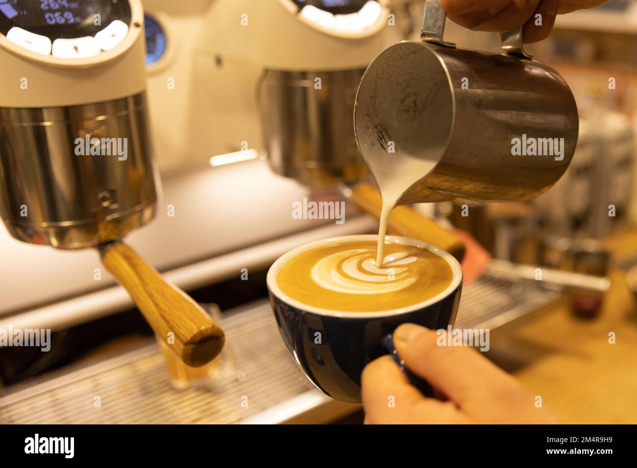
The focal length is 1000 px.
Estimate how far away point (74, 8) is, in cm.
66.7
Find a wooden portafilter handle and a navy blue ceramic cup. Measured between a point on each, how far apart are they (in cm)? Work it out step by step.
Wooden portafilter handle: pixel (165, 307), depth ≈ 60.9 cm
Navy blue ceramic cup: pixel (350, 330), depth ≈ 55.6 cm
Offset across the image ≈ 11.1 cm
Depth offset = 60.9 − 55.6 = 5.3 cm
Total distance = √(offset across the image² + depth offset²) = √(11.1² + 5.3²) = 12.3 cm
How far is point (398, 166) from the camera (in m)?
0.61
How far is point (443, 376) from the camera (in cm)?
53.1
